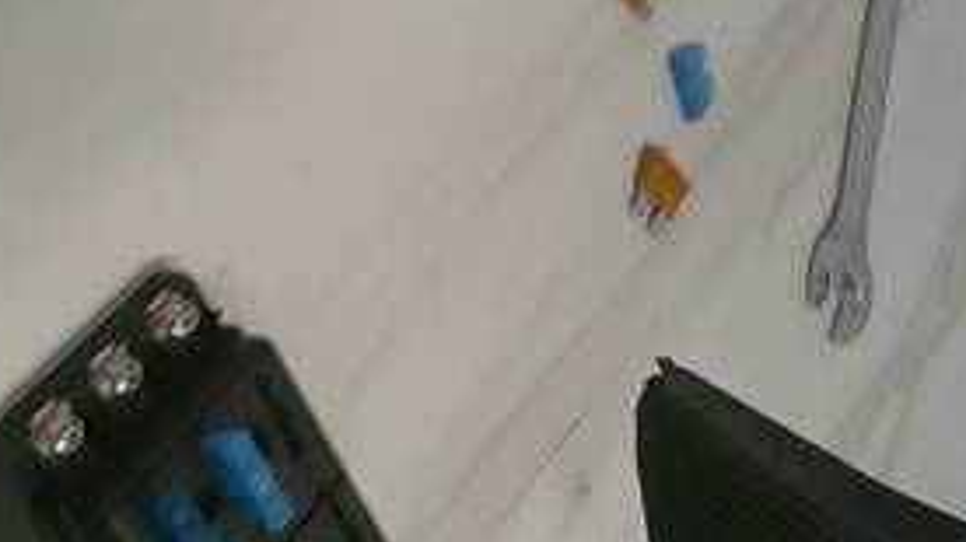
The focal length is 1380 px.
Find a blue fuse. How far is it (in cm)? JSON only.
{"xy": [250, 480], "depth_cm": 22.7}
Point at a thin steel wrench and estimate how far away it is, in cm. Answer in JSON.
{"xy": [838, 277], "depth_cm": 42.9}
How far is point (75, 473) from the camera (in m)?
0.227
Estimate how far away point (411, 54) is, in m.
0.301
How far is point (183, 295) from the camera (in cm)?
24.9
